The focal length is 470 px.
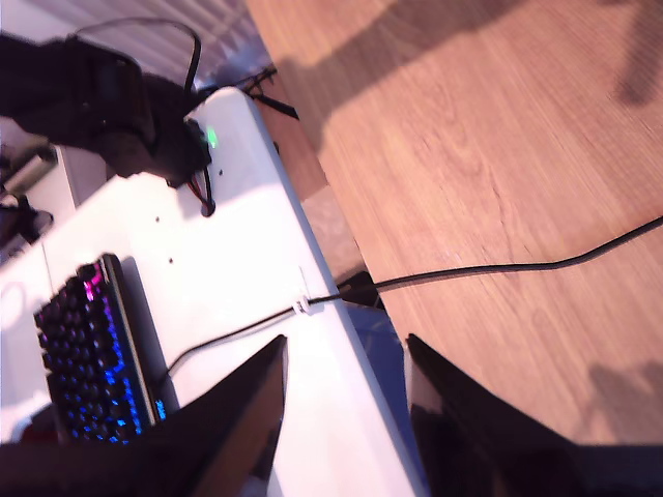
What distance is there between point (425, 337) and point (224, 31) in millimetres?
1175

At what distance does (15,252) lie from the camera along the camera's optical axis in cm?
125.5

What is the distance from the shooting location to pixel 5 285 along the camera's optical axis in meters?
0.641

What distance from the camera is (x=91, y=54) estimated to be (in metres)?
0.353

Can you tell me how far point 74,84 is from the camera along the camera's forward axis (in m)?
0.335

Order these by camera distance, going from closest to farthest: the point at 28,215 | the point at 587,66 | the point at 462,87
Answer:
the point at 587,66
the point at 462,87
the point at 28,215

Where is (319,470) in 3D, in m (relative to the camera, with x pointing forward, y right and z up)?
(0.386, -0.015, -0.182)

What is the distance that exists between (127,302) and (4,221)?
0.923 m

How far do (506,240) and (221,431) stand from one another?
29.8 cm

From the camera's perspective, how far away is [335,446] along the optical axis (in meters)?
0.382

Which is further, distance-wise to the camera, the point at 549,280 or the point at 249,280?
the point at 249,280

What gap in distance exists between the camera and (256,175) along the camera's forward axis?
1.490 feet

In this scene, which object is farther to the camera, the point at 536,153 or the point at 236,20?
the point at 236,20

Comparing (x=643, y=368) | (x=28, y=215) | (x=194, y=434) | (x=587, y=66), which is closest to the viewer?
(x=194, y=434)

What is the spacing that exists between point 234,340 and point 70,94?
0.240m

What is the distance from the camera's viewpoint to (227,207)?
46.5 centimetres

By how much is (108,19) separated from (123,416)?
0.966 m

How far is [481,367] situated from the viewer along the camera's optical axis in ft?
1.115

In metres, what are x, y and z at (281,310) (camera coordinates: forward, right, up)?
(0.420, -0.050, -0.055)

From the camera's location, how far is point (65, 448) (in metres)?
0.057

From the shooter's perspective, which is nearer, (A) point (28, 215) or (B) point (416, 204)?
(B) point (416, 204)

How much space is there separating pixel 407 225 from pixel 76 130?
262 millimetres

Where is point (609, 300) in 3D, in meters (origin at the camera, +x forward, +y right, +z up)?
(0.306, 0.176, -0.034)
